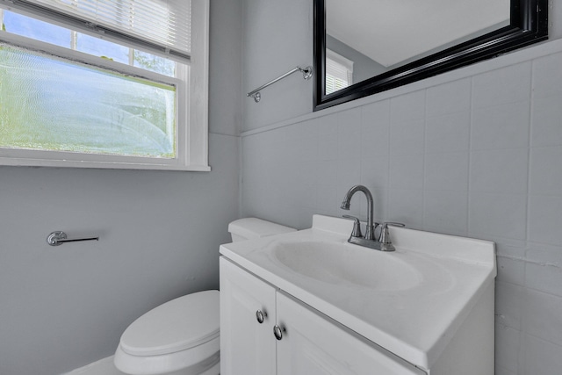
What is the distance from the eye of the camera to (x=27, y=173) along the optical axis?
956mm

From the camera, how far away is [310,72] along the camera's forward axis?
108 centimetres

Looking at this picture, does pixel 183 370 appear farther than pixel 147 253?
No

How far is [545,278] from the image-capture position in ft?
1.74

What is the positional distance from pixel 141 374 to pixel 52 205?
79cm

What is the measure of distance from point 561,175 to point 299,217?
2.78 feet

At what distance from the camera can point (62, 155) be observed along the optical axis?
1.05 metres

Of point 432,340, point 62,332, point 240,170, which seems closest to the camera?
point 432,340

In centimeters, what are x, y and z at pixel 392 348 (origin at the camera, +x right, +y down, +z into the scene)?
(16, 23, 33)

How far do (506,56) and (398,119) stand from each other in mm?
279

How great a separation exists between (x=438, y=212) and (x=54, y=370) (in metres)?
1.68

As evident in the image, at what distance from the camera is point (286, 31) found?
4.04 ft

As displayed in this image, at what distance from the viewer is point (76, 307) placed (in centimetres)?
107

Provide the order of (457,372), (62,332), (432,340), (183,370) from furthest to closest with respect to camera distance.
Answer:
(62,332), (183,370), (457,372), (432,340)

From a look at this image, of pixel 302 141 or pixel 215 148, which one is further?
pixel 215 148

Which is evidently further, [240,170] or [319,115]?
[240,170]

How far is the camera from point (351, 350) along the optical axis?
38 cm

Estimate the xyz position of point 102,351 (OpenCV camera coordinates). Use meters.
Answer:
(-0.87, 0.80, 1.12)

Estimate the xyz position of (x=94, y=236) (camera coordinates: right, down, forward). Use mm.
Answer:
(-883, 233, 1091)

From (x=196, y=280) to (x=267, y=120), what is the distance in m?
1.05

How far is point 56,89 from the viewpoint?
1045 mm

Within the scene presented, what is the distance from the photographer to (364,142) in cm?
87

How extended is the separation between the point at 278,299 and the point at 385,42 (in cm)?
91
